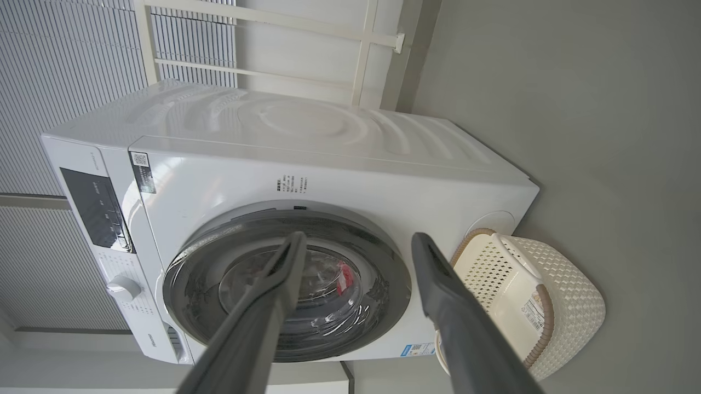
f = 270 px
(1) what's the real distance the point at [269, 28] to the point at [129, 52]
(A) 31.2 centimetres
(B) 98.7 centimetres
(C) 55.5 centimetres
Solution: C
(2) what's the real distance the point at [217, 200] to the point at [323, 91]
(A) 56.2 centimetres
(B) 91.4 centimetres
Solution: B
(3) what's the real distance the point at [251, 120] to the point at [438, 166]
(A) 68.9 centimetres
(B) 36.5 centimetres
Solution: B
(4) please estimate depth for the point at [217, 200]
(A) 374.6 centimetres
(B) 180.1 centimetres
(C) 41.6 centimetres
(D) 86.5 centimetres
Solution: C
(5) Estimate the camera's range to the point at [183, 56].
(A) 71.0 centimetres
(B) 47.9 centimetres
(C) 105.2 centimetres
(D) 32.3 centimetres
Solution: C
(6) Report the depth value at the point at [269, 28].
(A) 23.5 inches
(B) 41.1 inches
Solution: B
